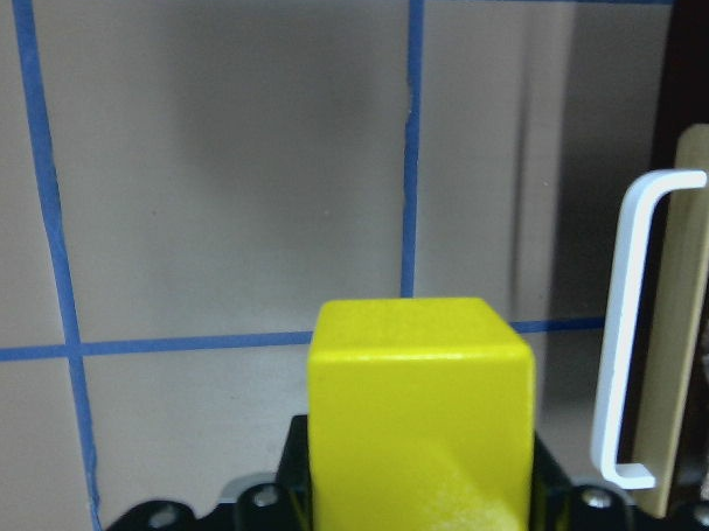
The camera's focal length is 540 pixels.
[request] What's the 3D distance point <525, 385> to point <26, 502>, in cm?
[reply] 43.6
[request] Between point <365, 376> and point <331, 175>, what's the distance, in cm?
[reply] 28.1
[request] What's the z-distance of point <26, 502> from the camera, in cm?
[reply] 41.0
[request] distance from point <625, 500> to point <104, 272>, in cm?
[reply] 35.4
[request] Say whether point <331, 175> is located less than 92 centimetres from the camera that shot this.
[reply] yes
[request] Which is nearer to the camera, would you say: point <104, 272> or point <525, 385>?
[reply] point <525, 385>
